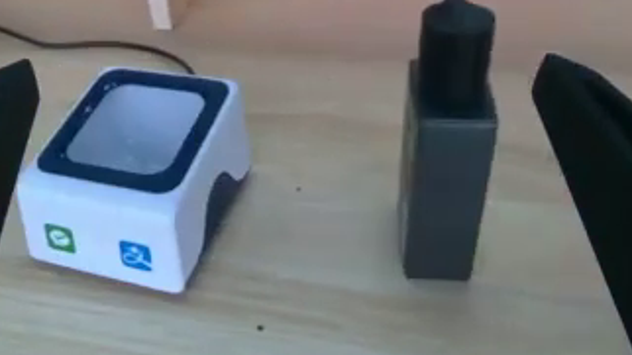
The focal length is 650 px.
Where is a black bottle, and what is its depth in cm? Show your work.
Position in the image: (452, 118)
Opposite edges: (405, 132), (495, 138)
Size in the image = √((495 - 405)² + (138 - 132)²) = 90 px
True size ≈ 3.6 cm
Depth = focal length · true size / size in the image = 650 · 3.6 / 90 = 26.0 cm
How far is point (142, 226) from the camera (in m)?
0.31
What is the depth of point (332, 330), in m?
0.29
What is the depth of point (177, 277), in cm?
31.9
